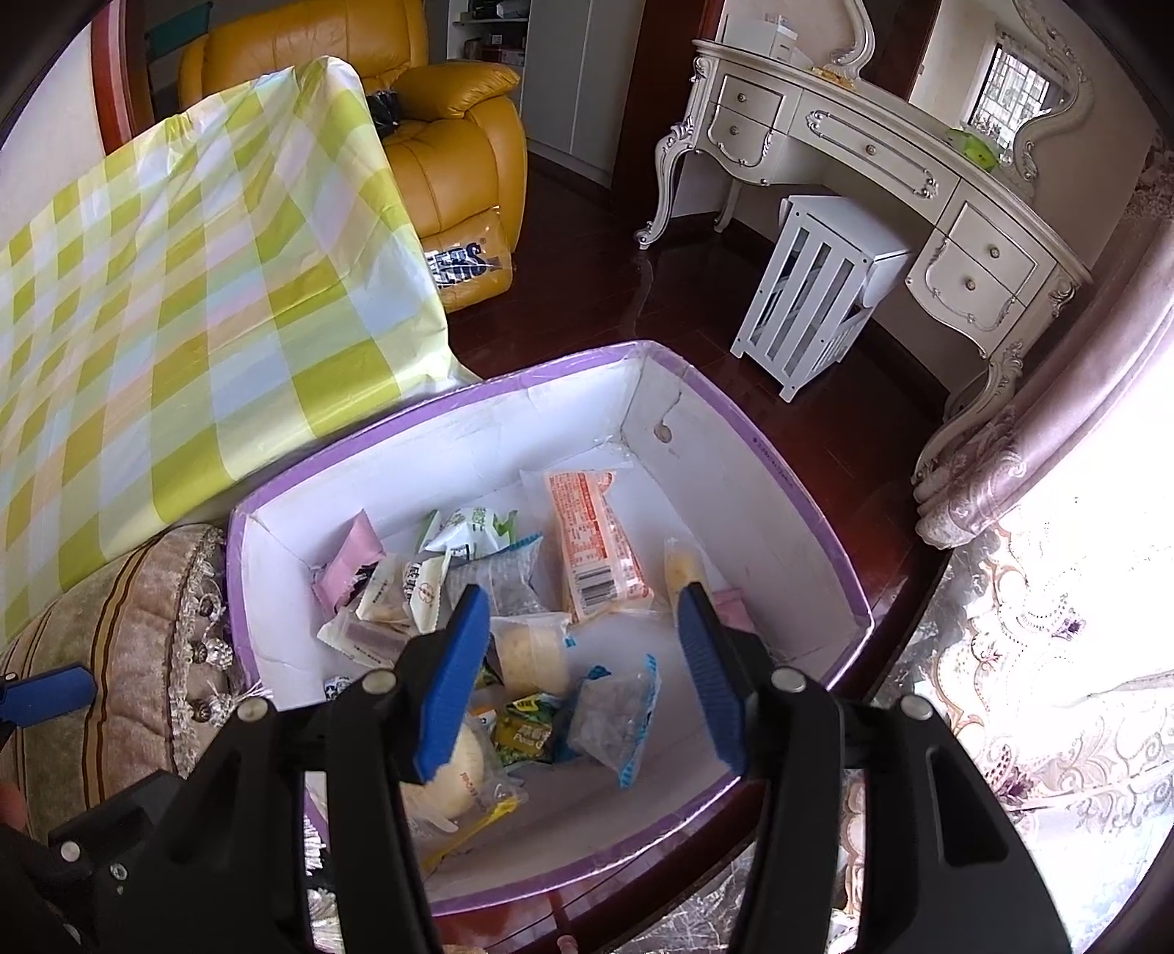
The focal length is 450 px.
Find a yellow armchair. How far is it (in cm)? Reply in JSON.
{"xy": [456, 139], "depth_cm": 78.5}
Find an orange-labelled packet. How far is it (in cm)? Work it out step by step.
Pixel: (594, 543)
Endpoints: (575, 471), (613, 606)
Size in pixels = √((613 - 575)² + (606 - 471)²) = 140 px
Actual size ≈ 9.2 cm
Distance from the camera = focal length × actual size / size in pixels = 450 × 9.2 / 140 = 29.6 cm
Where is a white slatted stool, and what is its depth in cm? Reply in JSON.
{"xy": [815, 286], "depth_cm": 85.5}
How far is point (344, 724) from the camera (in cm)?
6.1
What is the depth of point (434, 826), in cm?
17.7
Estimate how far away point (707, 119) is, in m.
0.948
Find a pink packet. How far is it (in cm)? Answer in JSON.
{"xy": [348, 569], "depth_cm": 27.0}
